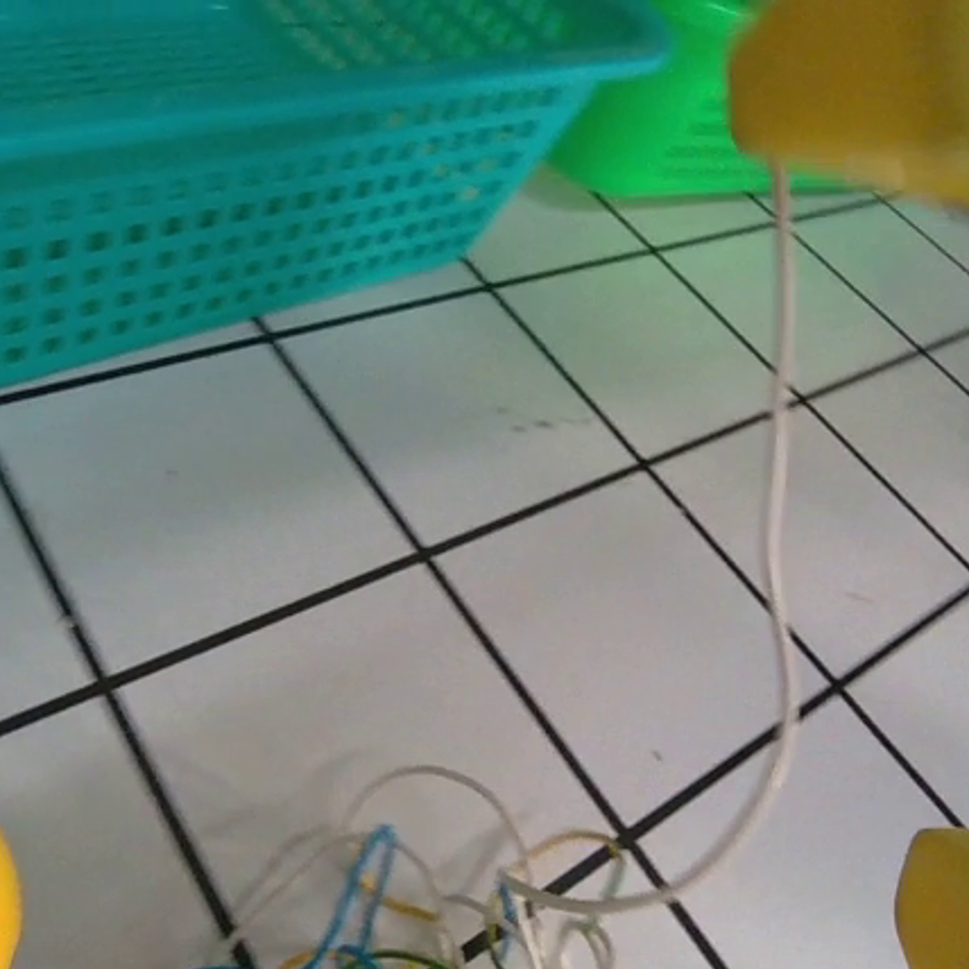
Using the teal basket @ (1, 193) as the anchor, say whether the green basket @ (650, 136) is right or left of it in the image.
right

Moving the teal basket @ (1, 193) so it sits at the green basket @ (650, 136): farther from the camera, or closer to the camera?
farther

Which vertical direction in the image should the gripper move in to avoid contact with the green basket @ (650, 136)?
down

